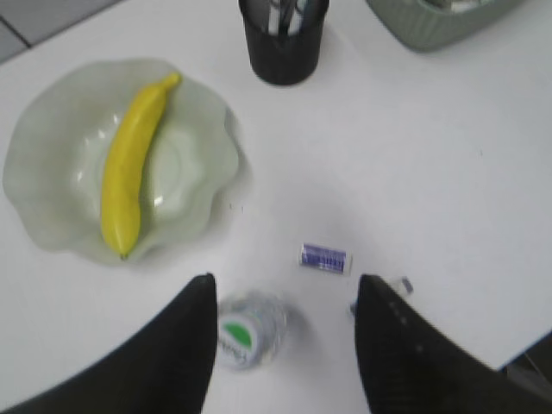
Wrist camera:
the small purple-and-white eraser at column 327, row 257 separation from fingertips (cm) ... 31.0
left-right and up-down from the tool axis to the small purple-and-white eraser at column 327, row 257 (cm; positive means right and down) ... (4.7, 14.0)
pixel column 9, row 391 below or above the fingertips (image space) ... below
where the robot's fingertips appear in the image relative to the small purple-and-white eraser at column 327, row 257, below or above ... below
